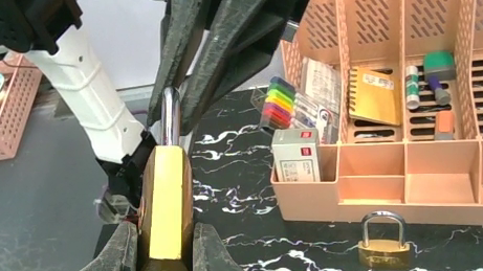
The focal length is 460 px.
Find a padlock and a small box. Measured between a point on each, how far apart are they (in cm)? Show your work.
Padlock: at (382, 252), depth ≈ 53.6 cm
Small box: at (295, 141), depth ≈ 56.5 cm
Offset in the image plane ≈ 16.5 cm
Depth offset = 56.5 - 53.6 = 2.9 cm
Total distance = √(offset in the image plane² + depth offset²) = √(16.5² + 2.9²) = 16.8 cm
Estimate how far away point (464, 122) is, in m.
0.623
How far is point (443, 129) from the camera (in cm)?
64.1
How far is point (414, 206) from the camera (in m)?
0.560
